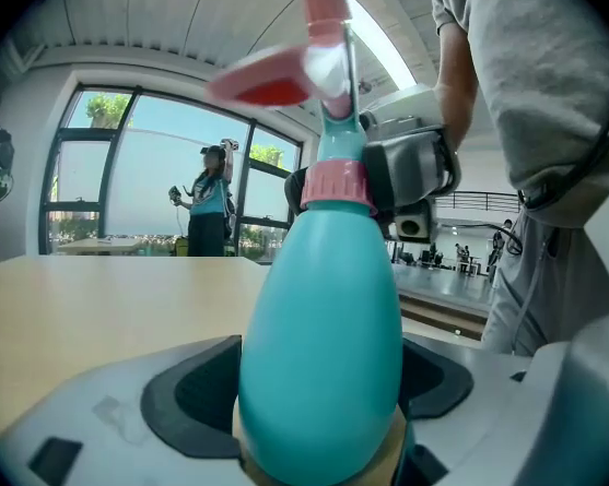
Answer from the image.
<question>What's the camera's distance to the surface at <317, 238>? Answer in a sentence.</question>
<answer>The camera sees the surface at <317, 238> at a depth of 0.06 meters.</answer>
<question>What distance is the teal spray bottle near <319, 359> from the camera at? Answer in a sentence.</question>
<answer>The camera sees the teal spray bottle near <319, 359> at a depth of 0.05 meters.</answer>
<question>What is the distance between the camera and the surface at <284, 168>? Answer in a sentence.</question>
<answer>The surface at <284, 168> lies at roughly 2.60 meters from the camera.</answer>
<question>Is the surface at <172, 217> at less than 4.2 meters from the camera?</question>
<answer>yes</answer>
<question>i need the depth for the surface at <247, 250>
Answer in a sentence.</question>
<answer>The surface at <247, 250> appears at a camera distance of 2.38 meters.</answer>
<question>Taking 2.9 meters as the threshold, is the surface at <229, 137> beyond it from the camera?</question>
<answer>no</answer>
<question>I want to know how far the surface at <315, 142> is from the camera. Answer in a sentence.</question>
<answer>The distance between the lens and the surface at <315, 142> is 2.56 meters.</answer>
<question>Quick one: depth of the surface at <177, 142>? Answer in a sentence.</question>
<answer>Along the camera's viewing axis, the surface at <177, 142> is 1.62 meters out.</answer>
